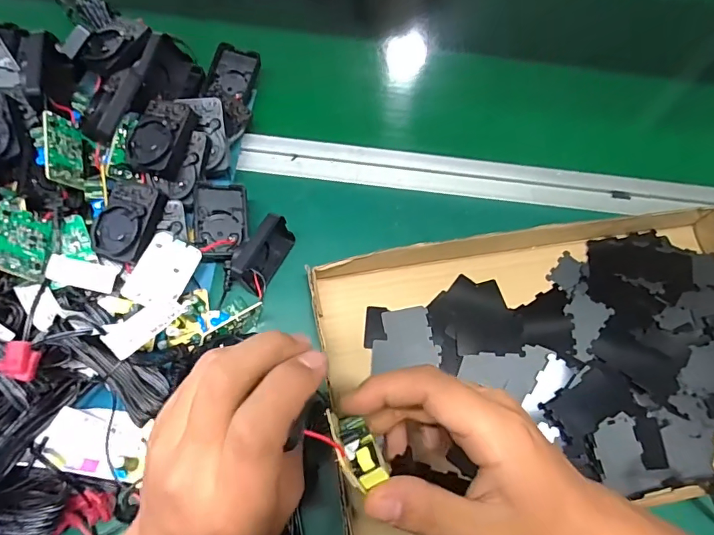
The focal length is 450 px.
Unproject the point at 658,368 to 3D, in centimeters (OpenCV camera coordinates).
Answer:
(22.7, 7.6, 34.0)

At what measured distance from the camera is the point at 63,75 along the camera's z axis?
0.385 m

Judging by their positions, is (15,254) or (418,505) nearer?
(418,505)

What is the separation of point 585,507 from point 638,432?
0.132m

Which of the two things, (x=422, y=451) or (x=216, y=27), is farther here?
(x=216, y=27)

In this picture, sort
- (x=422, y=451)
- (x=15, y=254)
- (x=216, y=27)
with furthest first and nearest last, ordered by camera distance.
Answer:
1. (x=216, y=27)
2. (x=15, y=254)
3. (x=422, y=451)

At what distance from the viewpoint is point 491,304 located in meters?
0.366

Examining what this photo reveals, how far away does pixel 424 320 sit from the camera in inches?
13.96

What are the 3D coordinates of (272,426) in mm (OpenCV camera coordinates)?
(-32, 61, 172)

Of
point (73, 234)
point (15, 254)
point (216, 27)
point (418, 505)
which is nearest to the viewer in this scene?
point (418, 505)

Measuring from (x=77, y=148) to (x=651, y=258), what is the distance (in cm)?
47.0

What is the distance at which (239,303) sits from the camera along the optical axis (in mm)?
329

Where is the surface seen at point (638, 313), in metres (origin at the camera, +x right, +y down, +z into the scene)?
(0.224, 0.036, 0.359)

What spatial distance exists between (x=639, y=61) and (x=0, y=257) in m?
0.898

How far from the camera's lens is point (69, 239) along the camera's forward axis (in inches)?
13.14

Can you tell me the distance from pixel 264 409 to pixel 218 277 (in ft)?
0.708

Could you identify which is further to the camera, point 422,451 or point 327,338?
point 327,338

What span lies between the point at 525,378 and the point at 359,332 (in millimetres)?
130

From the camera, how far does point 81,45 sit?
1.272 ft

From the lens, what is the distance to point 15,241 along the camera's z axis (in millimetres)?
302

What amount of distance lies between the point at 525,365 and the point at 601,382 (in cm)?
5.4

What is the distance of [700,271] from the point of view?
0.369 meters

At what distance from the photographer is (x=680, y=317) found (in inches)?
14.14
